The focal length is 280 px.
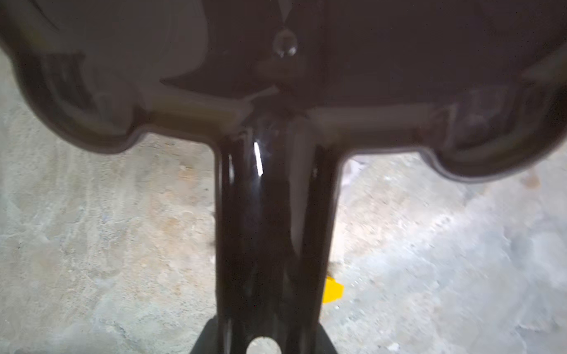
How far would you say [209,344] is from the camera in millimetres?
78

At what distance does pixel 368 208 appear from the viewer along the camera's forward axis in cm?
20.7

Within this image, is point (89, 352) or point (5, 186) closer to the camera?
point (5, 186)

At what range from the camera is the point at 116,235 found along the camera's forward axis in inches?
8.23

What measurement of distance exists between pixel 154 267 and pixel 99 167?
0.084 metres

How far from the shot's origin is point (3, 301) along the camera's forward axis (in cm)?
21.9

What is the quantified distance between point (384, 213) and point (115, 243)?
0.208 m

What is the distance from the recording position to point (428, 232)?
21.1 centimetres

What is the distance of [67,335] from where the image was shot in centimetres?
22.5

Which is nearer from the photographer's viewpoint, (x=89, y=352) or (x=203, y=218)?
(x=203, y=218)

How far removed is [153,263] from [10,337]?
155 mm

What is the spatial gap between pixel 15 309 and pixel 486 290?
0.383 m

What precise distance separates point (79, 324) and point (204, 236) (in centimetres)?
13.6

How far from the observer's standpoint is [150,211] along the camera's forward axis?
206 millimetres

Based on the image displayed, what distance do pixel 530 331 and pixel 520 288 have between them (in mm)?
34

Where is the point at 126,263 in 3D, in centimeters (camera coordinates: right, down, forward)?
(-12.7, 6.5, 21.3)

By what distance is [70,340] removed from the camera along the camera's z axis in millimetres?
226

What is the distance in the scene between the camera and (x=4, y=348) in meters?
0.227

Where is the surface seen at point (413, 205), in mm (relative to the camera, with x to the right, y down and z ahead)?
(92, 19, 207)

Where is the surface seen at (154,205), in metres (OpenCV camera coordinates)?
(-0.100, 0.021, 0.205)
